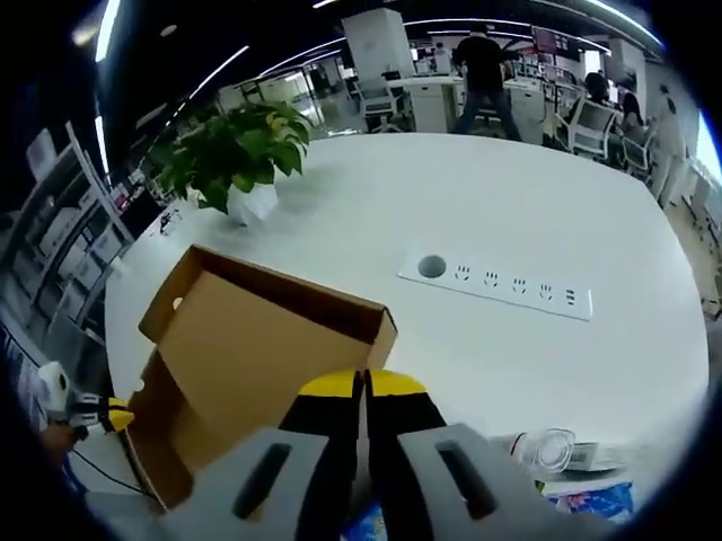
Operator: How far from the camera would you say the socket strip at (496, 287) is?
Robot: 27.8cm
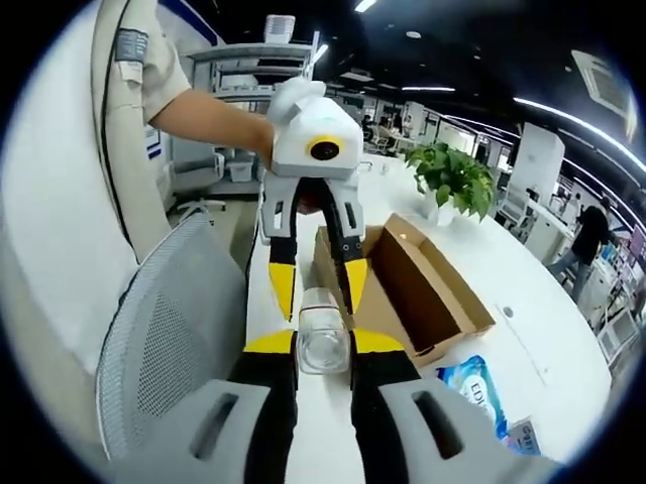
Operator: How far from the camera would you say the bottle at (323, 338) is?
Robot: 9.8cm
